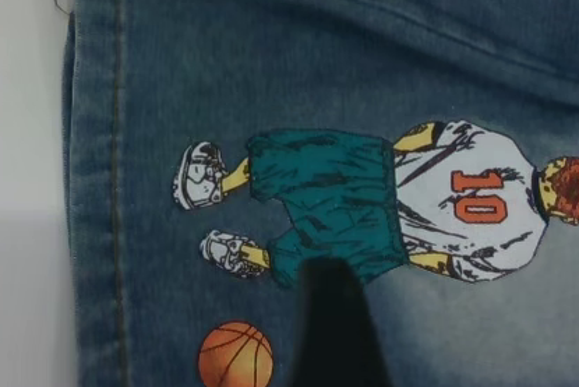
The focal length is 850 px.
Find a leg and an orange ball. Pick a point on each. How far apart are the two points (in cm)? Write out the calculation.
Leg: pixel (348, 199), depth ≈ 32.3 cm
Orange ball: pixel (235, 362), depth ≈ 30.0 cm
Gap in the image plane ≈ 7.0 cm
Depth gap = 32.3 - 30.0 = 2.3 cm
Straight-line distance = √(gap in the image plane² + depth gap²) = √(7.0² + 2.3²) = 7.4 cm
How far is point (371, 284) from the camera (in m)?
0.318
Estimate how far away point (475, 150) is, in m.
0.337
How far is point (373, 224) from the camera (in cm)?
32.3
